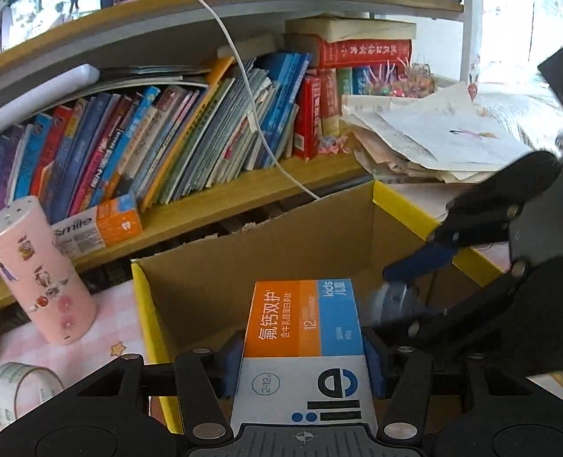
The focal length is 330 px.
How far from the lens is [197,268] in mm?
254

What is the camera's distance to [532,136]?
0.792 meters

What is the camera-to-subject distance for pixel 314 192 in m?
0.499

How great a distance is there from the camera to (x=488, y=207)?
0.161m

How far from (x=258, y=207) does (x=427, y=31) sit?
1.682 ft

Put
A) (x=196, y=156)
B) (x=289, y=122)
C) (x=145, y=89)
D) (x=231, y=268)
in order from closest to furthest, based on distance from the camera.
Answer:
(x=231, y=268), (x=145, y=89), (x=196, y=156), (x=289, y=122)

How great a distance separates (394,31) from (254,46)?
24.9cm

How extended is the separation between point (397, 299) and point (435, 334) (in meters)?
0.060

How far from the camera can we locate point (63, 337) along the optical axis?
30.6 cm

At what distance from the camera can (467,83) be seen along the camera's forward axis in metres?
0.491

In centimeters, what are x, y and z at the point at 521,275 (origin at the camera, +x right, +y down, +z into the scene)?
(10.0, 1.8, 10.9)

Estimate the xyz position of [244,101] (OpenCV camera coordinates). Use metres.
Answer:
(-0.056, -0.185, 0.449)

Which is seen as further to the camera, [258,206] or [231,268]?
[258,206]

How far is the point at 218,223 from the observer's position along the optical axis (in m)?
0.473

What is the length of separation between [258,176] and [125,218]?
0.214m

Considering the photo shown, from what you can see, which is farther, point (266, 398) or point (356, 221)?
point (356, 221)

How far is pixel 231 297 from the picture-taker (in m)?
0.282

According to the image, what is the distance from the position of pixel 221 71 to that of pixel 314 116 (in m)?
0.173

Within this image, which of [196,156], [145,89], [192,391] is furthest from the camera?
[196,156]

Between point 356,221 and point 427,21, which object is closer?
point 356,221

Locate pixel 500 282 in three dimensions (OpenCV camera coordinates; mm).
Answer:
(94, 22, 117)

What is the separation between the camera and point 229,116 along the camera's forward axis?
17.70 inches

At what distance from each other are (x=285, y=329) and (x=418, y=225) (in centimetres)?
18.2
